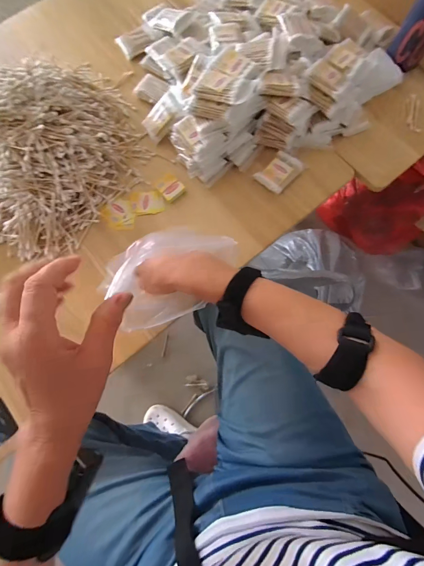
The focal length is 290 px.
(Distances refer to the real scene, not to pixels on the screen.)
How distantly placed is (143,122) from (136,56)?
17.0 cm

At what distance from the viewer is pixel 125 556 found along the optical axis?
0.373 meters

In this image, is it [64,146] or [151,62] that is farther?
[151,62]

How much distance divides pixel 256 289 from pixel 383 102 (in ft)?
1.840

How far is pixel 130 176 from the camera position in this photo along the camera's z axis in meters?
0.532

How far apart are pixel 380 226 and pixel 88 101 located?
0.996 metres

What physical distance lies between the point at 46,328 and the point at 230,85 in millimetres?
430

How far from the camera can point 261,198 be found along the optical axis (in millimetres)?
518

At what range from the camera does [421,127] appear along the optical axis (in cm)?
55.0

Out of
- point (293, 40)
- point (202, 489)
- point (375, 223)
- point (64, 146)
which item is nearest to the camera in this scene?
point (202, 489)

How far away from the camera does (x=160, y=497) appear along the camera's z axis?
1.349ft

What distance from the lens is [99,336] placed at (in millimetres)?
235

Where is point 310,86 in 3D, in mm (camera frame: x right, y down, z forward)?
(170, -340, 497)

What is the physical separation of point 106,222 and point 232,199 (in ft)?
0.748

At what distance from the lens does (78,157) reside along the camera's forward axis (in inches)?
18.84

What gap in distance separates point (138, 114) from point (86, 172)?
0.599 ft

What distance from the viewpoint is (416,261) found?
3.436 ft

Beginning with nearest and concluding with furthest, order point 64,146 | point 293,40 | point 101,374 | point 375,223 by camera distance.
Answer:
point 101,374
point 64,146
point 293,40
point 375,223

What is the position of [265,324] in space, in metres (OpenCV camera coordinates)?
(0.053, 0.041, 0.283)

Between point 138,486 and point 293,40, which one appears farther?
point 293,40

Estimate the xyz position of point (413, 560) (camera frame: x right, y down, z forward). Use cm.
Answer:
(11.8, 16.3, 16.9)

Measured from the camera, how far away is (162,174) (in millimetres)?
535
